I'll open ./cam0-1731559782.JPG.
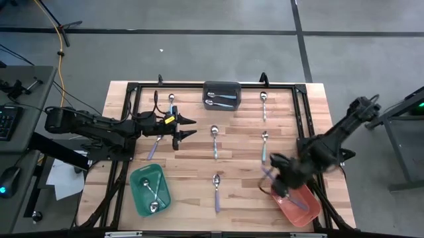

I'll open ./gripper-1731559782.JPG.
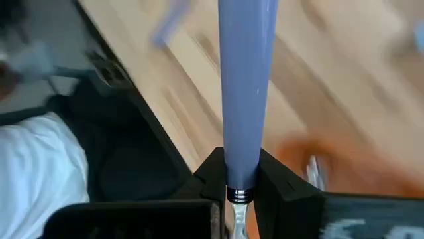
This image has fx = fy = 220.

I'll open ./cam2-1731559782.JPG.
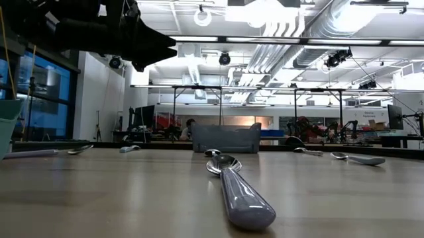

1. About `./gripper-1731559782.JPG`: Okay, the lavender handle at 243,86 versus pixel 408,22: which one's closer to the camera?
lavender handle at 243,86
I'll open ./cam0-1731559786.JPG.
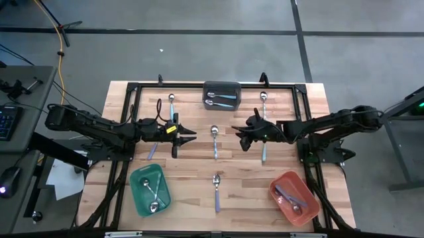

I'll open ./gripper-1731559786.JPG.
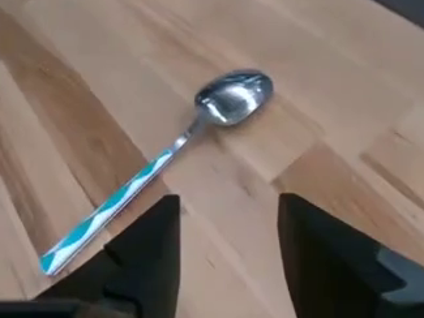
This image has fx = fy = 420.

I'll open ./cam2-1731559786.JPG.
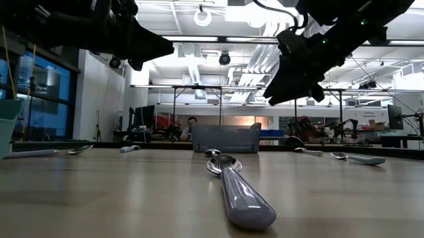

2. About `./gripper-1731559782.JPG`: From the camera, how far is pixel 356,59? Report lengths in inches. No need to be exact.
9
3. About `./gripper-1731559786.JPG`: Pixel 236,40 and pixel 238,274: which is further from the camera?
pixel 236,40
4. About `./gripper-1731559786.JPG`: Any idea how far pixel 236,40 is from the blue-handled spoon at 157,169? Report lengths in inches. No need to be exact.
4
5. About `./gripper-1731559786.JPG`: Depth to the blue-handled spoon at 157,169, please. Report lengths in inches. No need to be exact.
10
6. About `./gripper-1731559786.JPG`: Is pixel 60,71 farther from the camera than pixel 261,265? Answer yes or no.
yes
